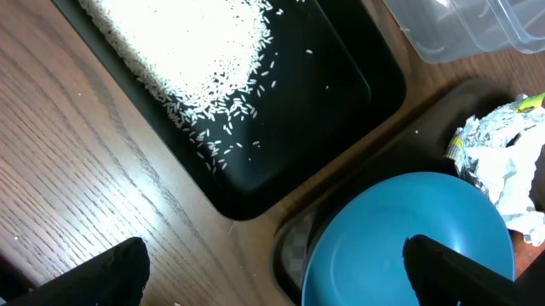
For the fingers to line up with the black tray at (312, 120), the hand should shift 4 centimeters right.
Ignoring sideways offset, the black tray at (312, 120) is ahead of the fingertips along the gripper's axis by 17 centimeters.
